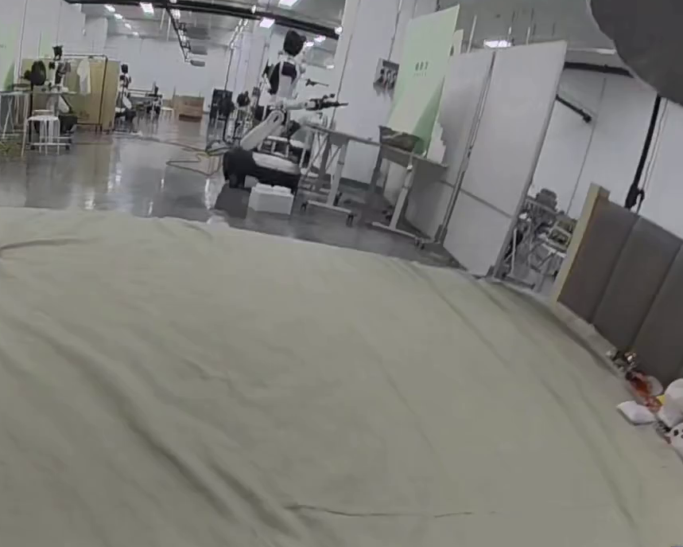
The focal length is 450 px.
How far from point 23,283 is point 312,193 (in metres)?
4.003

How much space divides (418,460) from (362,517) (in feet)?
0.370

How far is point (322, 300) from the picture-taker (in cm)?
73.3

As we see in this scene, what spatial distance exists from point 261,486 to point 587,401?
65.2cm

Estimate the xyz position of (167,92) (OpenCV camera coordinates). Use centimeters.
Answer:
(-234.8, -281.1, 617.2)

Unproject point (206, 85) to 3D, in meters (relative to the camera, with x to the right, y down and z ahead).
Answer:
(-1.786, -2.874, 6.287)

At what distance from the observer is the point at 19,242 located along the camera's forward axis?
64.1 centimetres

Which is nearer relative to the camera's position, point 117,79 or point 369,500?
point 369,500

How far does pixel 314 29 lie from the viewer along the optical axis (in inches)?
254.99

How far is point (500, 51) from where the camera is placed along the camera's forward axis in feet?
10.736

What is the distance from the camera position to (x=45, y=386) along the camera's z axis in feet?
1.108

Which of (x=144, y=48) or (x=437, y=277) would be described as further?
(x=144, y=48)

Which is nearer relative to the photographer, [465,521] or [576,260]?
[465,521]

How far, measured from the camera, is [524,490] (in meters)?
0.433

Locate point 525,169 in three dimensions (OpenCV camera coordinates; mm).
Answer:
(1199, -705, 2831)

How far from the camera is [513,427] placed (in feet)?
1.803

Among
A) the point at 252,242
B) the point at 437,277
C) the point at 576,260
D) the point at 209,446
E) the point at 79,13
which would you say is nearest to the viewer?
the point at 209,446

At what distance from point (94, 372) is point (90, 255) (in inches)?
13.75

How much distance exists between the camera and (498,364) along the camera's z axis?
0.730 meters

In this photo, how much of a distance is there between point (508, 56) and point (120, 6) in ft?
18.312

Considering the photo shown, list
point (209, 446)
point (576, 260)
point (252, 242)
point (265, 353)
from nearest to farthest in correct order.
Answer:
point (209, 446), point (265, 353), point (252, 242), point (576, 260)

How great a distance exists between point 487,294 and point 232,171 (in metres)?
3.273

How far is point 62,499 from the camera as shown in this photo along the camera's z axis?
0.235m
